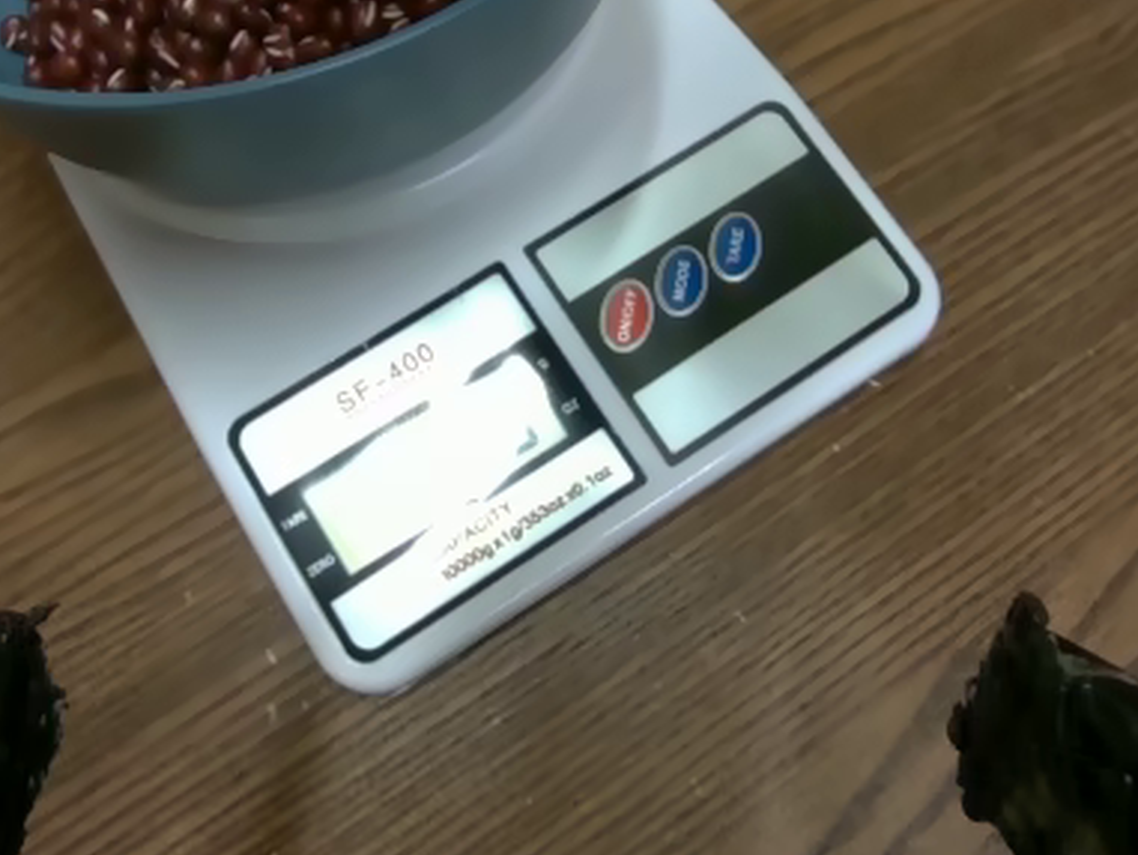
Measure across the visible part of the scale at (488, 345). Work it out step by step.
Real size ≈ 15.2 cm
Endpoints: (197, 444), (795, 99)
Size in pixels = √((795 − 197)² + (444 − 99)²) = 690 px
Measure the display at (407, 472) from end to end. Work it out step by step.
Real size ≈ 6.8 cm
Endpoints: (289, 551), (569, 367)
Size in pixels = √((569 − 289)² + (551 − 367)²) = 335 px
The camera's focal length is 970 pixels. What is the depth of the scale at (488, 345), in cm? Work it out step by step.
Distance = focal length × real size / size in pixels = 970 × 15.2 / 690 = 21.4 cm
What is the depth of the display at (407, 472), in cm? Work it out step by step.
Distance = focal length × real size / size in pixels = 970 × 6.8 / 335 = 19.7 cm
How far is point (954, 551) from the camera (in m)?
0.203
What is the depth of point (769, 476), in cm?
21.1
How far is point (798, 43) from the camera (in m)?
0.251
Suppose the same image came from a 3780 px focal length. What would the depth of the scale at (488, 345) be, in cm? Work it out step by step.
Distance = focal length × real size / size in pixels = 3780 × 15.2 / 690 = 83.3 cm
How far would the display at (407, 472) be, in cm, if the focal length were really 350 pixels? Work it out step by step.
Distance = focal length × real size / size in pixels = 350 × 6.8 / 335 = 7.1 cm
